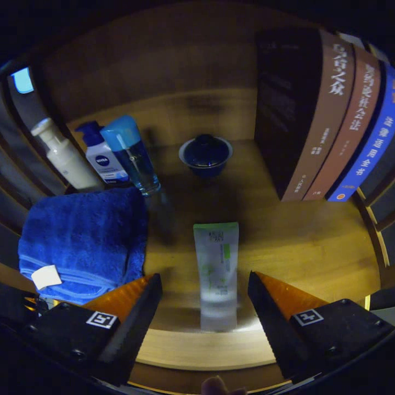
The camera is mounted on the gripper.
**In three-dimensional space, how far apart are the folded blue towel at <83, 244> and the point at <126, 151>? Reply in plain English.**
About 5.1 inches apart.

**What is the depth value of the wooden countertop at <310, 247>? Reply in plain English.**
7.5 inches or so.

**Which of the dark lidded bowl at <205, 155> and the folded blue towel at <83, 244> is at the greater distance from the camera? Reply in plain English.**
The dark lidded bowl lies farther out.

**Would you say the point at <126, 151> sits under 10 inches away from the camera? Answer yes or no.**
Yes.

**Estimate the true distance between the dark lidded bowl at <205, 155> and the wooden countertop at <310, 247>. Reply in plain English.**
About 7.9 inches apart.

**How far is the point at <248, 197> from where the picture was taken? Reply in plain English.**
I'd estimate 9.8 inches.

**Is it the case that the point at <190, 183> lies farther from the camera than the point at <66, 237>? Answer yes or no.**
Yes.

